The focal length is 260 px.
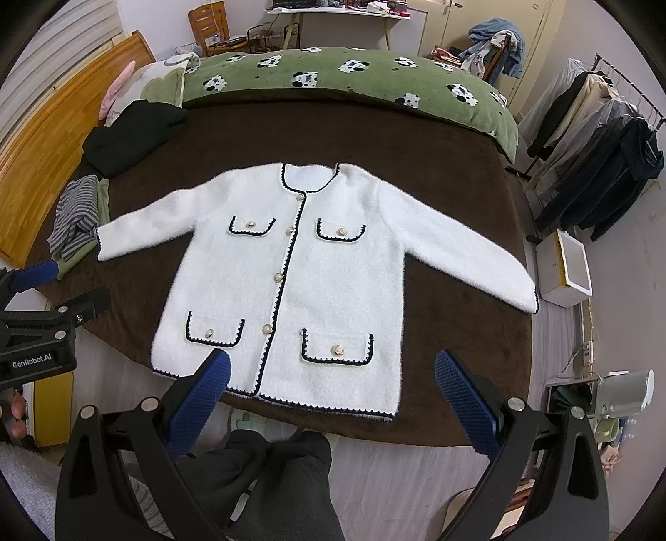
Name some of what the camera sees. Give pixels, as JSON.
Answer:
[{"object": "white box", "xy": [566, 270]}]

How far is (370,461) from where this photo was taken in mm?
693

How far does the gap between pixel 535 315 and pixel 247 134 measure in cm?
144.4

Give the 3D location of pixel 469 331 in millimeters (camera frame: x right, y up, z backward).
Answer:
(286, -116, -472)

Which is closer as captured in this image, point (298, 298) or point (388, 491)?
point (298, 298)

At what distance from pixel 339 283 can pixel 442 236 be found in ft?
0.900

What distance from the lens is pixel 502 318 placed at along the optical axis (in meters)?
0.480

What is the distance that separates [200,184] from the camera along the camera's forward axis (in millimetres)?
641

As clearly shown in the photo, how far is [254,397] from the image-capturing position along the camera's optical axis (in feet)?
1.325

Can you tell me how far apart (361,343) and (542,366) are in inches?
41.27

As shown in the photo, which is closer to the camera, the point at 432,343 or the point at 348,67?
the point at 432,343

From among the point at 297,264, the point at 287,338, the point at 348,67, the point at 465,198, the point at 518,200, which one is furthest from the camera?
the point at 518,200

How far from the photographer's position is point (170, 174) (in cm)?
66.4

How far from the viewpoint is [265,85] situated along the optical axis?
2.438 ft

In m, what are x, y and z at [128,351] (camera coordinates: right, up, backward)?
(-0.468, -0.174, -0.429)

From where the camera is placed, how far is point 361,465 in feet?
2.254

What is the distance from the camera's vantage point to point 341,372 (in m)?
0.431

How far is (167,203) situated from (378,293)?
0.597m
